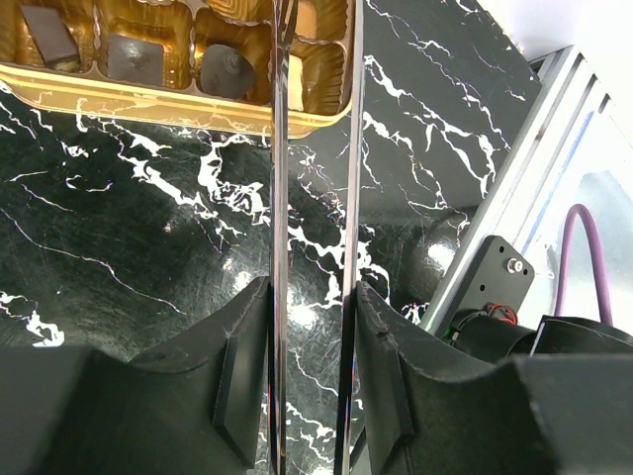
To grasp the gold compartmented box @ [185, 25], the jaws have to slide left.
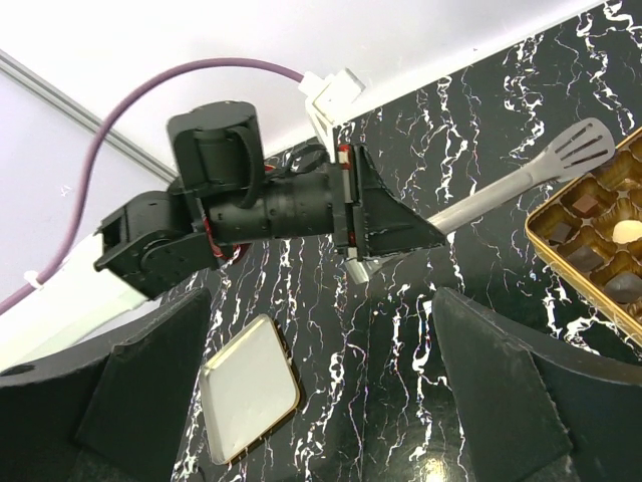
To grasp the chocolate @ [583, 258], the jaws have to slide right.
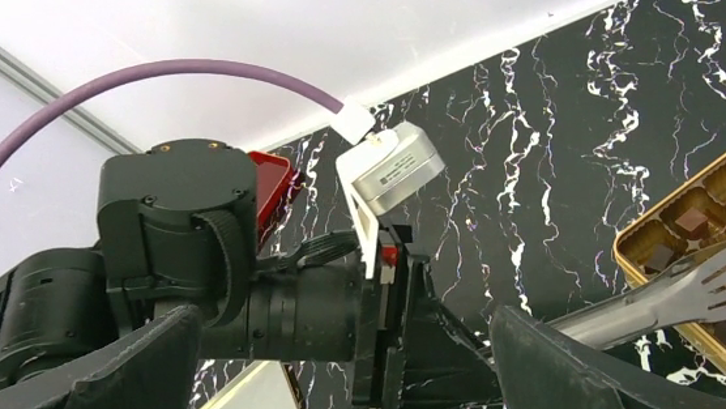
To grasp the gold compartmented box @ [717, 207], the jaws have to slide right.
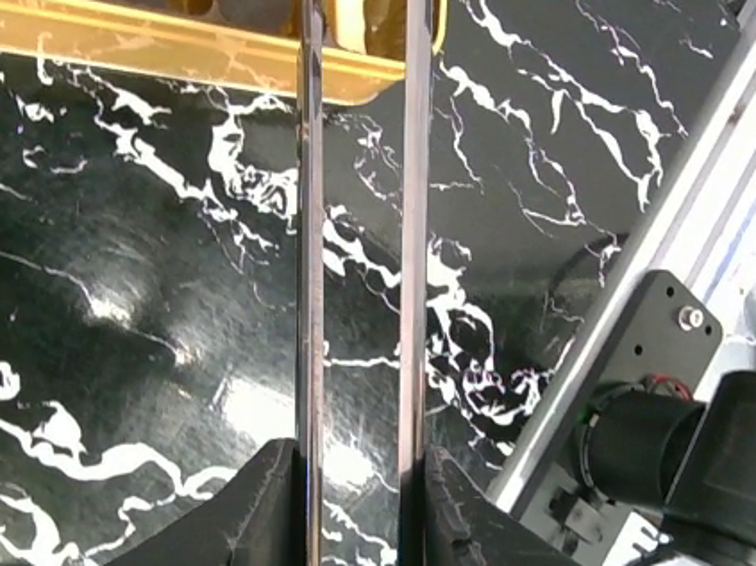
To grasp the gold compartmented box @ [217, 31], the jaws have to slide left.
